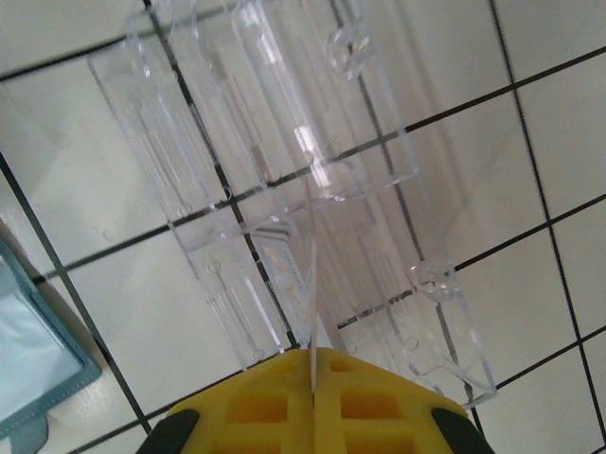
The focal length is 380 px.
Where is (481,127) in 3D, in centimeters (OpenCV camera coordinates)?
(11.7, -6.8, 24.4)

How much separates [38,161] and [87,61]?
0.191 ft

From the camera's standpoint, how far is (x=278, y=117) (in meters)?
0.216

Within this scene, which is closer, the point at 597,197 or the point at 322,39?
the point at 322,39

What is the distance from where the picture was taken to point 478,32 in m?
0.235

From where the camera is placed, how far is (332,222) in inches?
9.06

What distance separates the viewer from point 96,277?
206 millimetres

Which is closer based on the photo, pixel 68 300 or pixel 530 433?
pixel 68 300

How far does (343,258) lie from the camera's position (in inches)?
9.23

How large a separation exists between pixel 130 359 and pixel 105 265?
0.057m

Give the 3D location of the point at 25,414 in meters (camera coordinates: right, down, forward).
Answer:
(-0.148, 0.098, 0.198)

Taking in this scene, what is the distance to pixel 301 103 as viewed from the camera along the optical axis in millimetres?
217

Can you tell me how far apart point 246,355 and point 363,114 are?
0.163 meters

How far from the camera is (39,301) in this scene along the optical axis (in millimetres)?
194

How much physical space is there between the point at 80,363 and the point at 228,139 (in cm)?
14.7

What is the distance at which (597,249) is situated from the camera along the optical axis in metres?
0.276

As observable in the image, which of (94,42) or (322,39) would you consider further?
(322,39)

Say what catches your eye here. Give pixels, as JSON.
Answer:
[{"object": "credit card", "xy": [312, 284]}]
